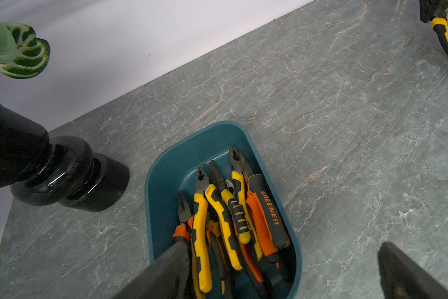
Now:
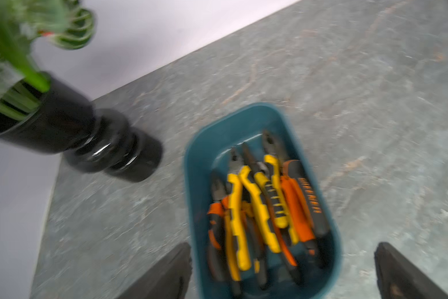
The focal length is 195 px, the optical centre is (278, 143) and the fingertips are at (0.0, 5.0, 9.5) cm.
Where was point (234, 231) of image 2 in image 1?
[197, 252]
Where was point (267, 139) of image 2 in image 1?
[234, 156]
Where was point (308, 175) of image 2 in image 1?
[271, 188]
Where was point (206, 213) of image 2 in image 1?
[171, 236]
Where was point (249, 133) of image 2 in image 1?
[217, 151]
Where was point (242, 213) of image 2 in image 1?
[206, 233]
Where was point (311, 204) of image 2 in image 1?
[271, 217]
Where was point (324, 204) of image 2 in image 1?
[284, 216]
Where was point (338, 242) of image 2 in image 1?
[298, 252]
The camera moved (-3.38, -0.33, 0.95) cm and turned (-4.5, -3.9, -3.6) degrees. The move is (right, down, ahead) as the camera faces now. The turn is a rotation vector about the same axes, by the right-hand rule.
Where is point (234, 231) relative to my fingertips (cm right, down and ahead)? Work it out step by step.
Same point in image 1: (197, 252)
Lens distortion: small
Corrected for the turn = (197, 252) rotated by (4.5, 3.9, 3.6) degrees = (209, 226)
Parallax in x = 209 - 234 = -25 px
Pixels from centre = 209 - 278 = -69 px
Depth = (focal length * move right - pixels from centre * move ahead) / parallax = (195 * (-3.38) - (-69) * 0.95) / (-25) = (-659.1 - (-65.55)) / (-25) = -593.55 / (-25) = 23.7 cm
Right of the camera ~ -5.4 cm
Down from the camera ~ 10.1 cm
From the fingertips = (right, down, depth) - fingertips = (-5.4, 10.1, 23.7) - (0.0, 5.0, 9.5) = (-5.4, 5.1, 14.2) cm
If I closed now, would that point be between the fingertips? no
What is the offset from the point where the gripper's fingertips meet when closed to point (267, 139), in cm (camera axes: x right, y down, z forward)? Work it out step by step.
Same point in image 1: (234, 156)
Lens distortion: small
Corrected for the turn = (234, 156) rotated by (4.5, 3.9, 3.6) degrees = (248, 138)
Parallax in x = 248 - 267 = -19 px
Pixels from centre = 248 - 278 = -30 px
Depth = (focal length * move right - pixels from centre * move ahead) / parallax = (195 * (-3.38) - (-30) * 0.95) / (-19) = (-659.1 - (-28.5)) / (-19) = -630.6 / (-19) = 33.2 cm
Right of the camera = (x - centre x) * depth / focal length = (267 - 278) * 33.2 / 195 = -1.9 cm
Down from the camera = (y - centre y) * depth / focal length = (139 - 143) * 33.2 / 195 = -0.7 cm
From the fingertips = (right, down, depth) - fingertips = (-1.9, -0.7, 33.2) - (0.0, 5.0, 9.5) = (-1.9, -5.7, 23.7) cm
If I closed now, would that point be between the fingertips? no
